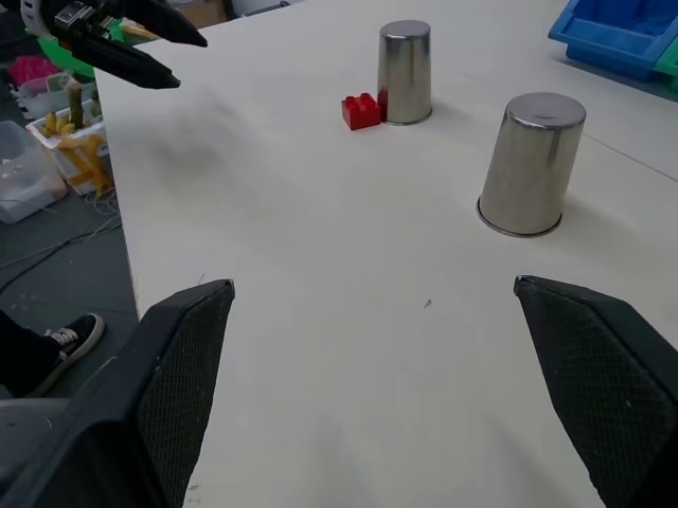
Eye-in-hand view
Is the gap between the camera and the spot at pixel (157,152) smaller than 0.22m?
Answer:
no
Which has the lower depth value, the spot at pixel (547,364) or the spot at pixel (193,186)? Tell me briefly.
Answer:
The nearer one is the spot at pixel (547,364).
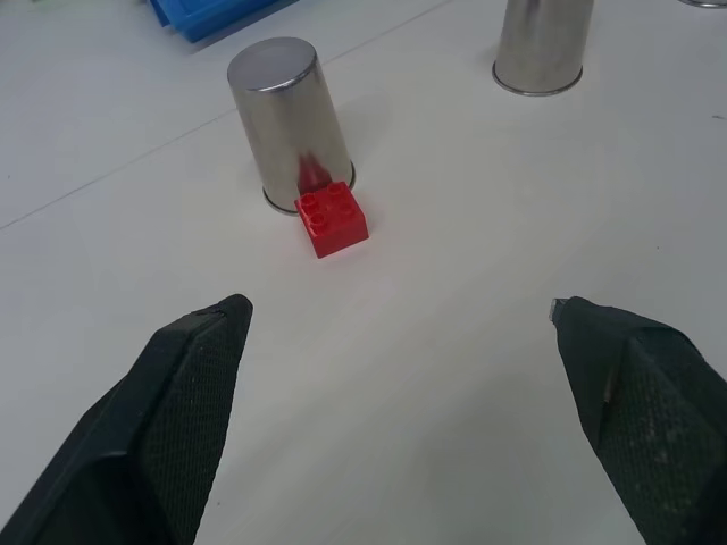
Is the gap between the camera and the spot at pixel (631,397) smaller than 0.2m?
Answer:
yes
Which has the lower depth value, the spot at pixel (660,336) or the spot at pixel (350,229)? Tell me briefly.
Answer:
The nearer one is the spot at pixel (660,336).
